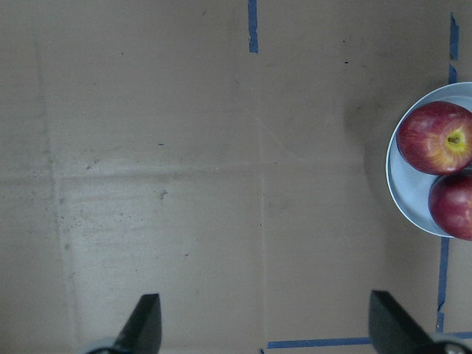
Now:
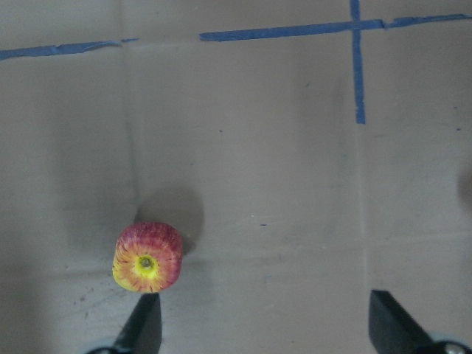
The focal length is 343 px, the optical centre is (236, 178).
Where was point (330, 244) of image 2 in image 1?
[222, 165]
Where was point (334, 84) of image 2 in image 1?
[228, 12]
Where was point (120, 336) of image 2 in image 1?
on the gripper
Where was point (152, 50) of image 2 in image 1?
out of view
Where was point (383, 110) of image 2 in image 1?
[274, 40]
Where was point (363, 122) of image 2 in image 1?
[256, 51]
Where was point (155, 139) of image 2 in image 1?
[61, 57]
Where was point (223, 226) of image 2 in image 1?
[124, 143]
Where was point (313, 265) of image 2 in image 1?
[207, 184]
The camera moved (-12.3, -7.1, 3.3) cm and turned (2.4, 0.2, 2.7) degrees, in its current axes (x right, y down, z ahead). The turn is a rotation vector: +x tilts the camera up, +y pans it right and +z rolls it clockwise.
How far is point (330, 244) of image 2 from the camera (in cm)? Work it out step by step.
Same point in image 1: (222, 165)
Lens distortion: small
Corrected for the turn = (222, 165) rotated by (-2.4, -0.2, -2.7) degrees = (221, 180)
Disparity in x = 221 - 330 = -109 px
Pixels from centre = 221 - 236 = -15 px
Depth = (focal length * move right - pixels from centre * move ahead) / disparity = (343 * (-12.3) - (-15) * 3.3) / (-109) = (-4218.9 - (-49.5)) / (-109) = -4169.4 / (-109) = 38.3 cm
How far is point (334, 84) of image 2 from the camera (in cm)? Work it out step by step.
Same point in image 1: (228, 12)
Lens distortion: small
Corrected for the turn = (228, 12) rotated by (-2.4, -0.2, -2.7) degrees = (220, 30)
Disparity in x = 220 - 334 = -114 px
Pixels from centre = 220 - 236 = -16 px
Depth = (focal length * move right - pixels from centre * move ahead) / disparity = (343 * (-12.3) - (-16) * 3.3) / (-114) = (-4218.9 - (-52.8)) / (-114) = -4166.1 / (-114) = 36.5 cm
